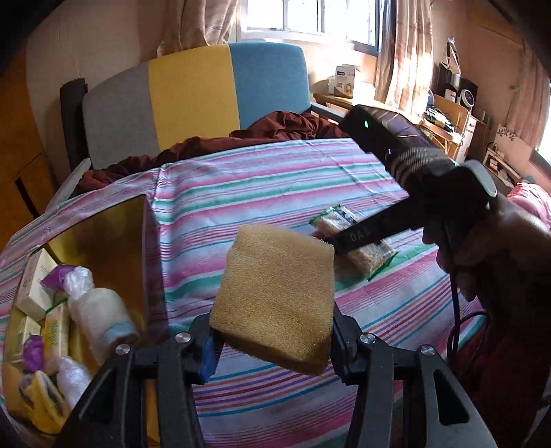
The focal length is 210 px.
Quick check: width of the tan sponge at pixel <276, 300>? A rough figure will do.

5 centimeters.

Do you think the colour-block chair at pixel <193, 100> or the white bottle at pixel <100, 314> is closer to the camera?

The white bottle.

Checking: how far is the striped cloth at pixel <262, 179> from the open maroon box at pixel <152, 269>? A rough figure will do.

24 centimeters.

